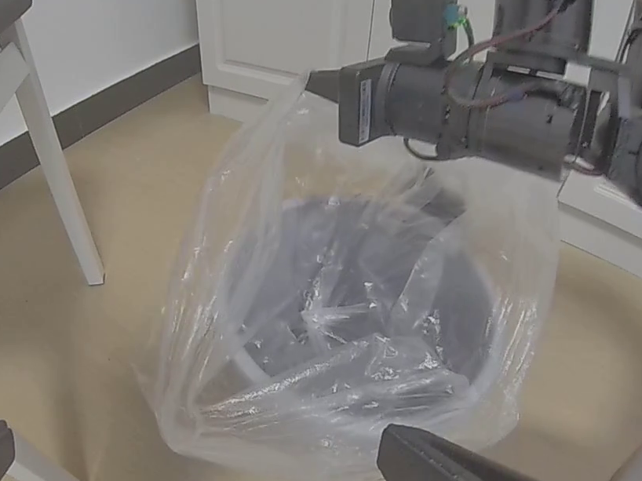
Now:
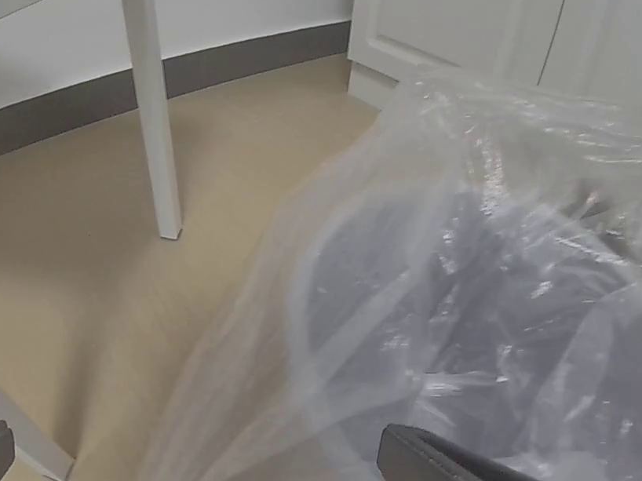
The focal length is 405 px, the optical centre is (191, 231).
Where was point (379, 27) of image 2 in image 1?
[225, 53]
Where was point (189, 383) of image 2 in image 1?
[155, 394]
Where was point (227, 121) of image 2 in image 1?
[114, 164]
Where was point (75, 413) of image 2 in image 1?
[73, 449]
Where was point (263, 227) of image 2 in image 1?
[171, 251]
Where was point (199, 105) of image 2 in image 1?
[85, 155]
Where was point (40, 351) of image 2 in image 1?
[23, 411]
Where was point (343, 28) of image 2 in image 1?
[193, 53]
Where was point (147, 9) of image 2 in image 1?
[40, 105]
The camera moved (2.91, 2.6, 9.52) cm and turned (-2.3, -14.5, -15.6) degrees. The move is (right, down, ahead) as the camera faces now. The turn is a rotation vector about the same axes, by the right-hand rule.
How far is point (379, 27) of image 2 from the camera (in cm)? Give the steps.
In image 1: (225, 53)
Lens distortion: too large to triangulate
Estimated depth ≈ 70.1 cm
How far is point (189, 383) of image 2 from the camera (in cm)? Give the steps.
In image 1: (155, 394)
Lens distortion: too large to triangulate
Estimated depth ≈ 40.1 cm
